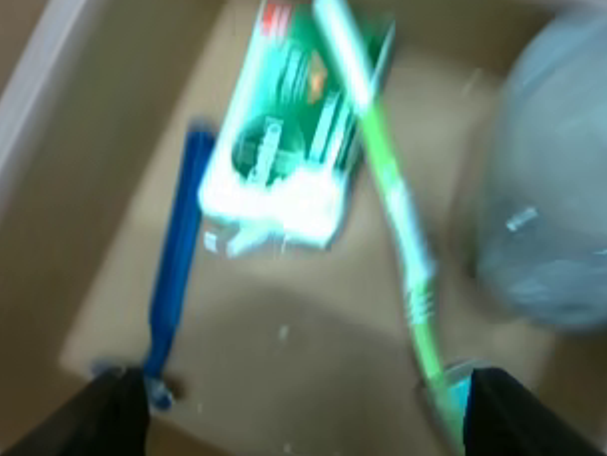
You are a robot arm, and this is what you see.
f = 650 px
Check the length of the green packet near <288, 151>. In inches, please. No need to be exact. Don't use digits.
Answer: Three inches
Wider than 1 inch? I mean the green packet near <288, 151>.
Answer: Yep
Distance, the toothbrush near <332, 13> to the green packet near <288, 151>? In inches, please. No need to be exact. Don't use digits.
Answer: Two inches
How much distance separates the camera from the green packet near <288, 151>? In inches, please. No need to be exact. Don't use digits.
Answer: Ten inches
